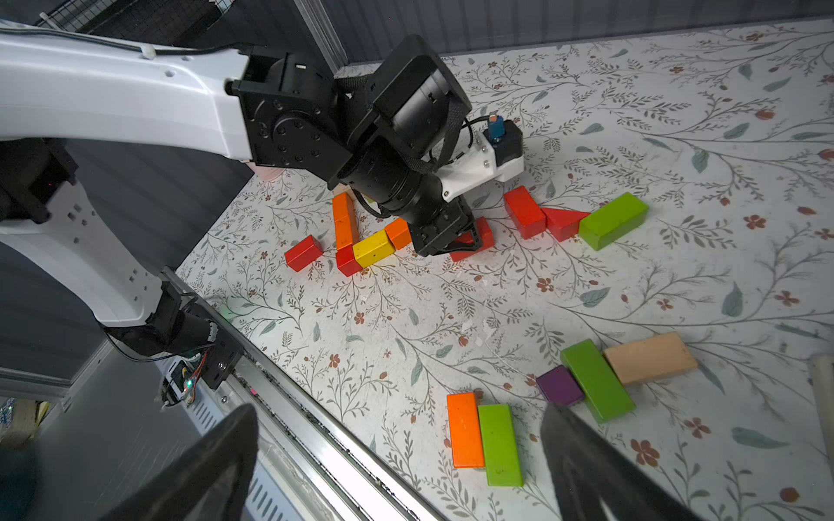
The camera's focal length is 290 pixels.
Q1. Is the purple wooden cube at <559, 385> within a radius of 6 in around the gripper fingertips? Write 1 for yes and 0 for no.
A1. 0

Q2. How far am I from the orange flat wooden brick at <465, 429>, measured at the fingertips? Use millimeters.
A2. 227 mm

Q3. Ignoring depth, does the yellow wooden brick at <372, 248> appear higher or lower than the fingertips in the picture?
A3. higher

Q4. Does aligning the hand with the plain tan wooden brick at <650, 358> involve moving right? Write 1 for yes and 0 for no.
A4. 1

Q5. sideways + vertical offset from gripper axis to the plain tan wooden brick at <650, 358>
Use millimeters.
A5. right by 215 mm and down by 103 mm

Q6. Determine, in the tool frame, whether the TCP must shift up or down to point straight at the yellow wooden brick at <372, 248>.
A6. down

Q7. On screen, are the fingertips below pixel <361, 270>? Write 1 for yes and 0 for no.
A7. 1

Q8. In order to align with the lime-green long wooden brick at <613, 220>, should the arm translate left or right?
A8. right

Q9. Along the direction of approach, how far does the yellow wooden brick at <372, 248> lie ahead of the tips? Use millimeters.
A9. 339 mm

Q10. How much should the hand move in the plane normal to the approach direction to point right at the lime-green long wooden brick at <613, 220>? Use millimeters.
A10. right by 231 mm and down by 25 mm

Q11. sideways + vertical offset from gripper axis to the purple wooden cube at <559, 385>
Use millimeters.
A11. right by 144 mm and down by 136 mm

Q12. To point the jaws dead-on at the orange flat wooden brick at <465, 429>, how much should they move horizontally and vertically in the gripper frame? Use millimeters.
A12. right by 58 mm and down by 181 mm

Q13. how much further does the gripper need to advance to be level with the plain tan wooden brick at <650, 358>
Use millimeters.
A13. 131 mm

